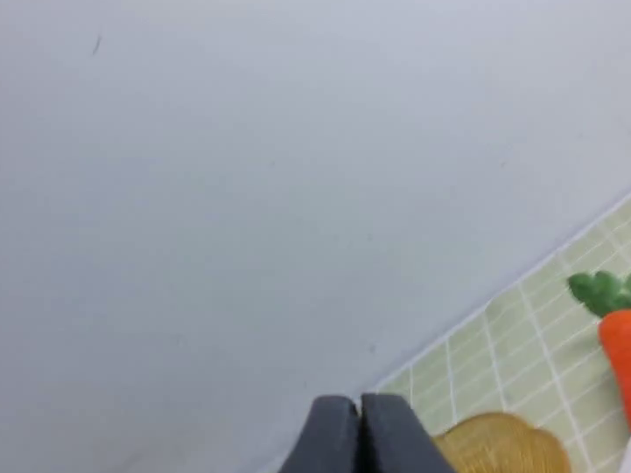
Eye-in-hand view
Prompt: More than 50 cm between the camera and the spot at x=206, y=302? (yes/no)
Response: Yes

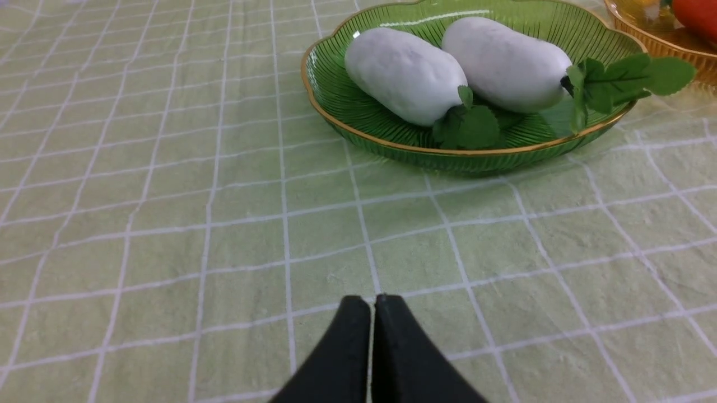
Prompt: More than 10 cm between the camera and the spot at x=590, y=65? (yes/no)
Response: Yes

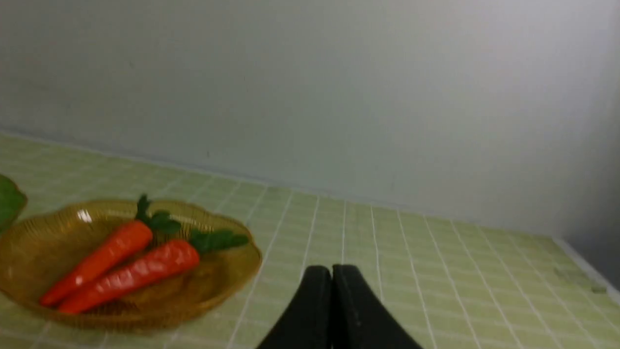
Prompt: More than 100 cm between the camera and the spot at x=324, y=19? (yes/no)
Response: No

